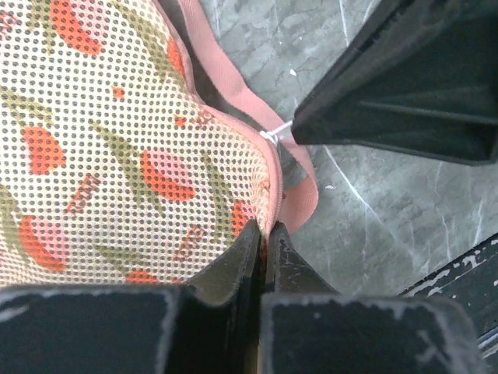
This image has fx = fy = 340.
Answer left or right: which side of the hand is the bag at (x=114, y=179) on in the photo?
left
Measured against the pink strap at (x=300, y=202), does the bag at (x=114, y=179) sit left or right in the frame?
left
